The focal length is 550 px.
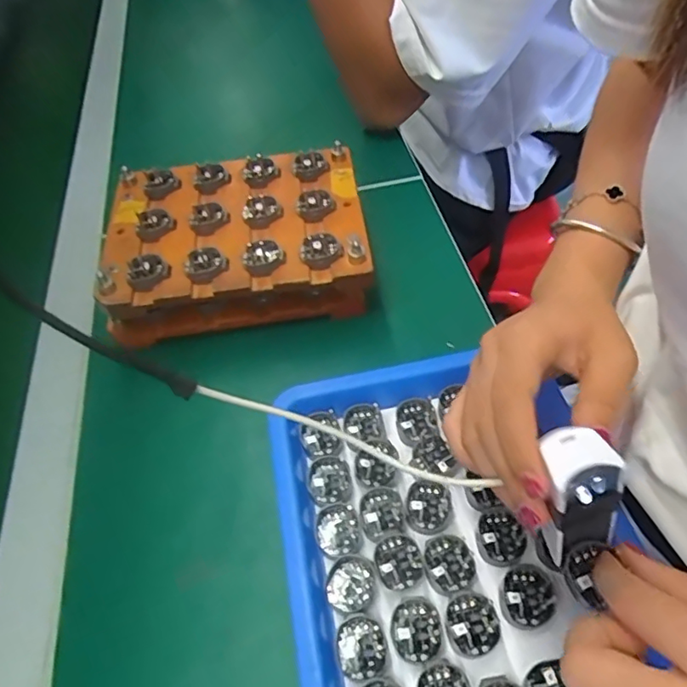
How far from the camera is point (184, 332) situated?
1.320 ft

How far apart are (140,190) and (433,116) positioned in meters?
0.366

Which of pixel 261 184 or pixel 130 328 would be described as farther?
pixel 261 184

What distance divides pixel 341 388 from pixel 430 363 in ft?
0.193

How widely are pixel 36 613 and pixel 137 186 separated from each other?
306 mm

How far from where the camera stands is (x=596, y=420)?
23.6 cm

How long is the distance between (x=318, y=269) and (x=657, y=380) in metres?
0.214

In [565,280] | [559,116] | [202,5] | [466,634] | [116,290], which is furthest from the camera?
[202,5]

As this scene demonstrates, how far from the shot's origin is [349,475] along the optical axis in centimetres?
32.6

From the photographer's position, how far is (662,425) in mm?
258

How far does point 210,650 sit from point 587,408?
0.714 ft

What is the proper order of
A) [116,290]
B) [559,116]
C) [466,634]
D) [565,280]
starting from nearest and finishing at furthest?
[466,634], [565,280], [116,290], [559,116]

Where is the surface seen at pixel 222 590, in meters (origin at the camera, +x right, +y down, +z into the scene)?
(-0.065, 0.132, 0.296)

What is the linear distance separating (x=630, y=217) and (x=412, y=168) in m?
0.241

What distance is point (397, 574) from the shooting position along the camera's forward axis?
287 millimetres

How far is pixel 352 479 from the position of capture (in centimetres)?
32.4

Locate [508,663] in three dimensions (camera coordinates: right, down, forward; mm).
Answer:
(80, 157, 270)

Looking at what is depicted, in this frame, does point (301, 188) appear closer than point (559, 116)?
Yes

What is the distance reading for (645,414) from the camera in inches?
10.48

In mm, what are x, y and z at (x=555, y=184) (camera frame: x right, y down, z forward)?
(293, -219, 763)

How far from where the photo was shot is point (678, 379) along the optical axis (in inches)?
10.13

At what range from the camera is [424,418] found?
0.345m
